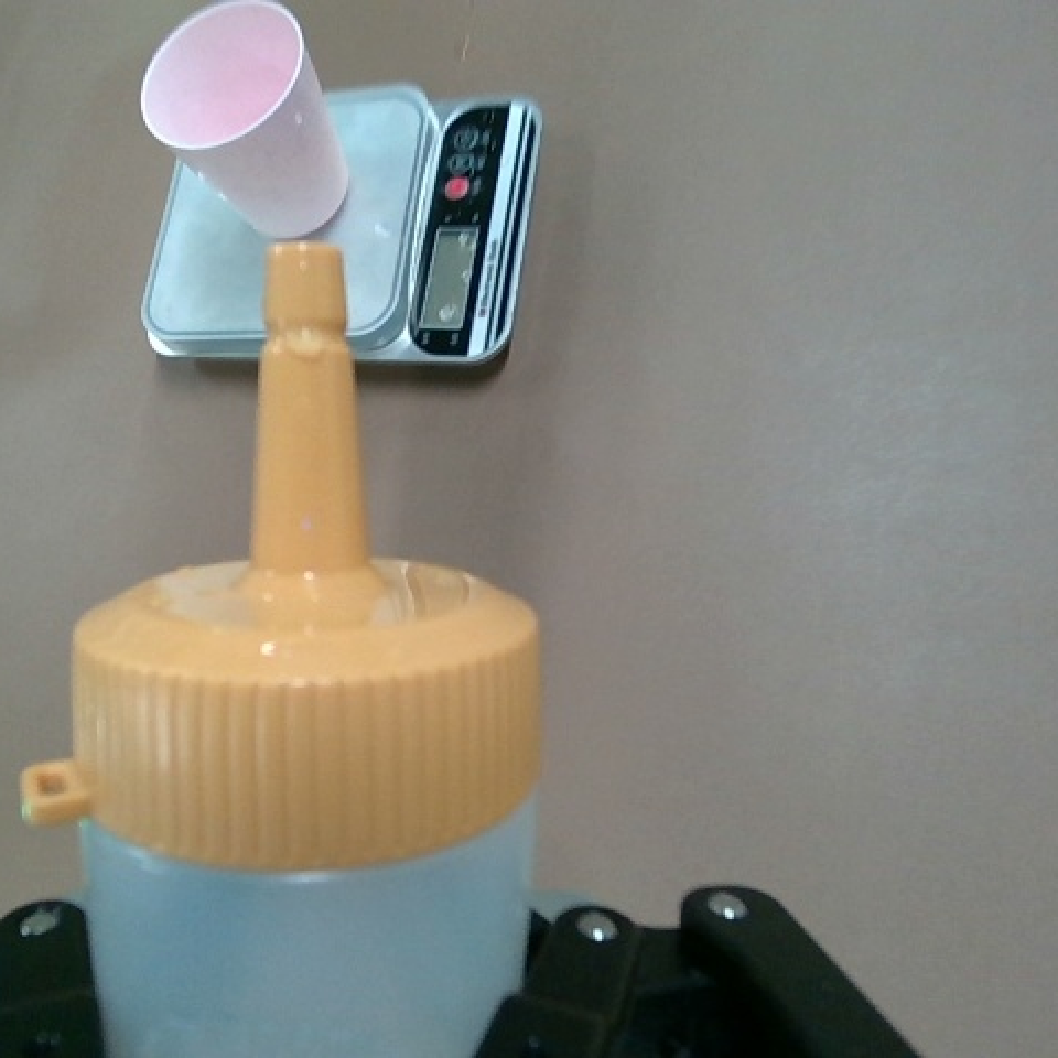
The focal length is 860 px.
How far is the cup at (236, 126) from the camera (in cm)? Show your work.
Real span: about 6.9 cm
Edge pixels: (170, 149), (323, 97)
Span in the image = sqrt((323 - 170)^2 + (149 - 97)^2) = 162 px
Distance from the camera = focal length * real span / span in the image = 860 * 6.9 / 162 = 36.6 cm
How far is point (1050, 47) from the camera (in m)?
0.375
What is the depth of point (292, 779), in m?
0.085
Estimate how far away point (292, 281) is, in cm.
10.6
